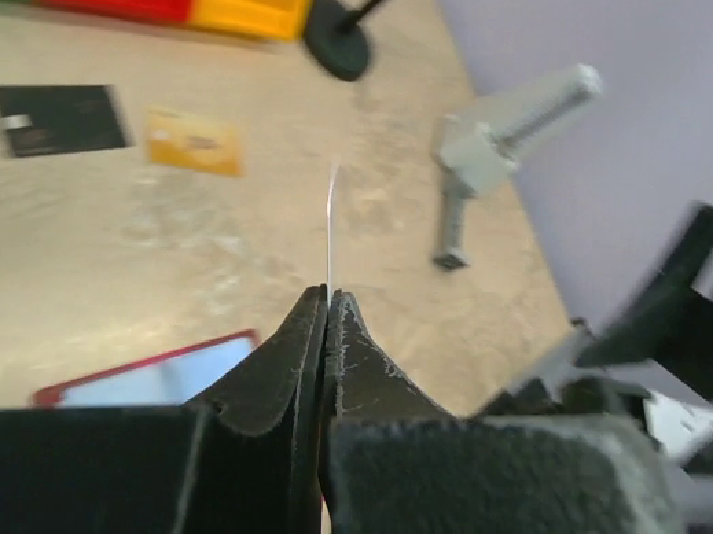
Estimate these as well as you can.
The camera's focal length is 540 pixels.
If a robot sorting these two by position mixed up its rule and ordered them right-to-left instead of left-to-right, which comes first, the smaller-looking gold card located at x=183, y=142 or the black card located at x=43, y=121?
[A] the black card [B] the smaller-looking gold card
[B]

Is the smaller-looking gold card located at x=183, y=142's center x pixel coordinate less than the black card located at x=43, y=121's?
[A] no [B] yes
[A]

